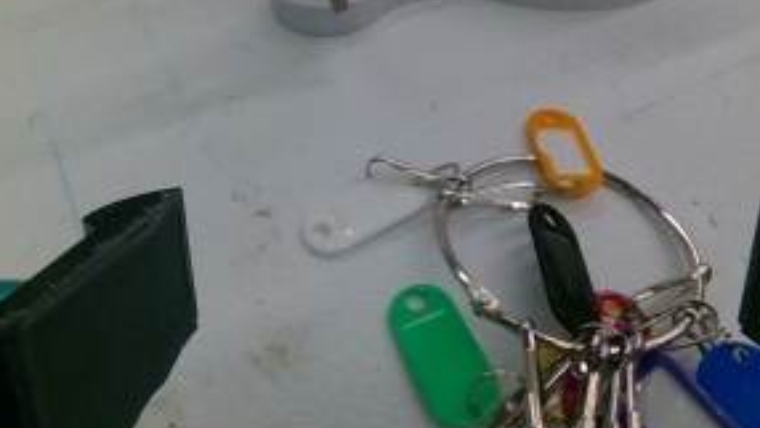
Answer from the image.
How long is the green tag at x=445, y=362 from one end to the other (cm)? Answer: Around 4.8 cm
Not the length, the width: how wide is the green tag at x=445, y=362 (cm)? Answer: Around 2.2 cm
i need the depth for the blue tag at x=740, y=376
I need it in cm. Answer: Around 16.0 cm
